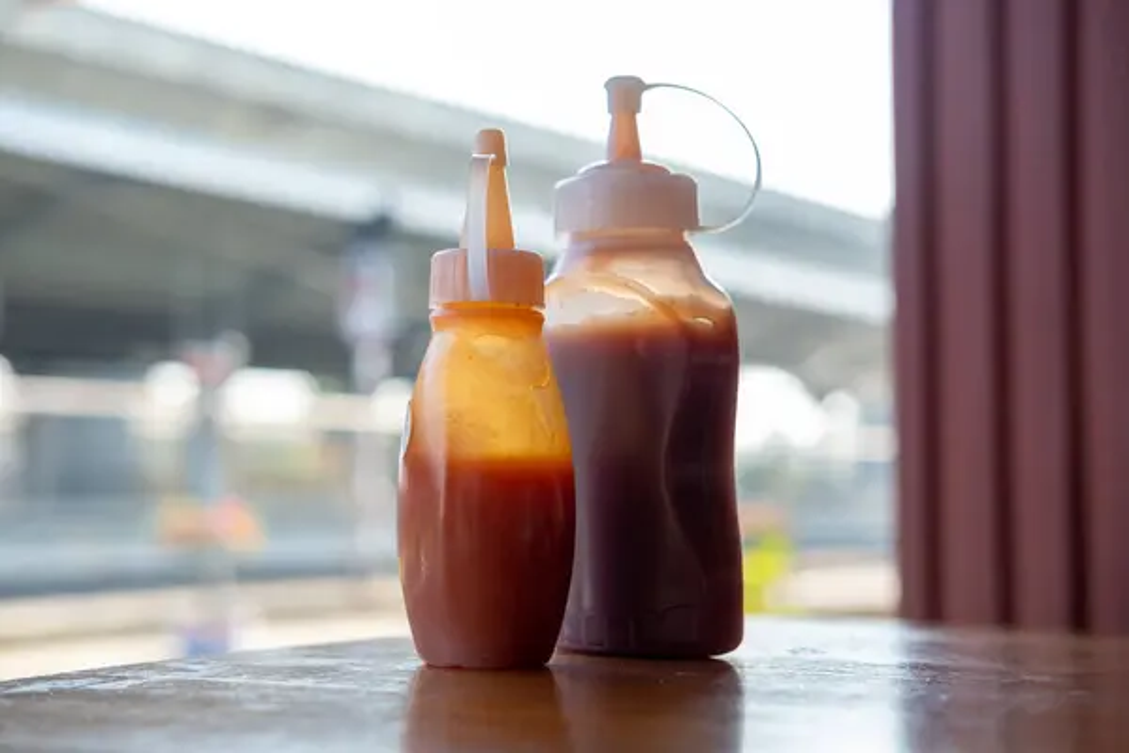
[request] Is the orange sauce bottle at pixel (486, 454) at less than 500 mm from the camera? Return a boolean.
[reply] False
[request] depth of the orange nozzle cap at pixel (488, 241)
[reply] 748 mm.
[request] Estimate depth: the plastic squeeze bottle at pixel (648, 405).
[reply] 772 mm.
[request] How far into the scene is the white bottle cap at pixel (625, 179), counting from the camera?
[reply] 789 mm.
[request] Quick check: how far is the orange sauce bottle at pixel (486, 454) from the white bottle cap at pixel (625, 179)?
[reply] 122 mm.
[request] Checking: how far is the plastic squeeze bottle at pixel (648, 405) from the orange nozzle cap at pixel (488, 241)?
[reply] 80 mm.
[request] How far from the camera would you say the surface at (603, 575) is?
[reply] 777 mm.
